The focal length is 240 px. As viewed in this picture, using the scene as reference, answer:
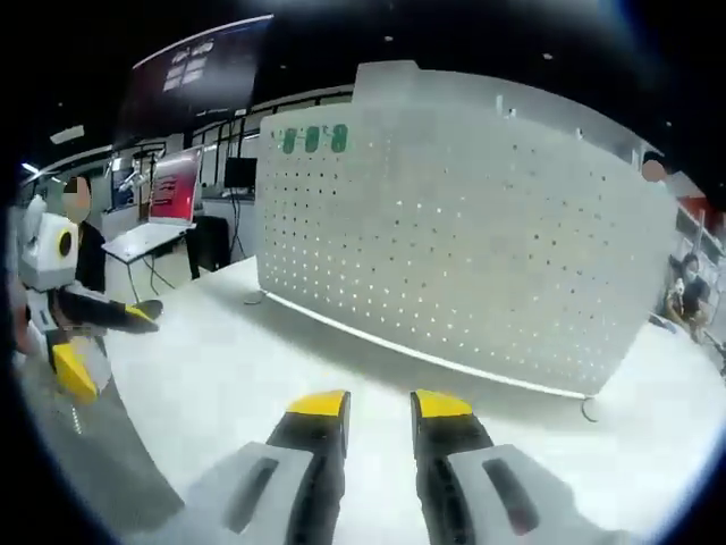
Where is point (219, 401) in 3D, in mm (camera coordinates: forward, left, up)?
(230, 204, -158)

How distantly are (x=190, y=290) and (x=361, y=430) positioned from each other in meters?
0.508

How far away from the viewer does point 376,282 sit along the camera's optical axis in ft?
1.174

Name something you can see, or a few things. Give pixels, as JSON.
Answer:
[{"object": "red screen", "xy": [172, 187]}]

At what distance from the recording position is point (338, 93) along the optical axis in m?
2.882

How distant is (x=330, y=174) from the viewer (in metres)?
0.328

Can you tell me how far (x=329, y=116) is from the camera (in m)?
0.294

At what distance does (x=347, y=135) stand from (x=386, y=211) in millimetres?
127

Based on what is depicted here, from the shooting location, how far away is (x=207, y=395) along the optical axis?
0.230 metres

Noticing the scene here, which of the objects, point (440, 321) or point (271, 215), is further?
point (271, 215)

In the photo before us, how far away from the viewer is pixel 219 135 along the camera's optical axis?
150.69 inches

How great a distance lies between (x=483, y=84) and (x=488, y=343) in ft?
9.866

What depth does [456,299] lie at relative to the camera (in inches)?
12.35

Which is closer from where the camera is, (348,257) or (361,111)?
(361,111)

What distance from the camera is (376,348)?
1.265ft

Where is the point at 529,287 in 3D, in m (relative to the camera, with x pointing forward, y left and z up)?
(0.265, -0.196, -0.012)

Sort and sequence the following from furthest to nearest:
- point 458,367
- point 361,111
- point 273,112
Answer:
point 273,112 > point 458,367 > point 361,111

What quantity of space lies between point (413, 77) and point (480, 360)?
120.31 inches
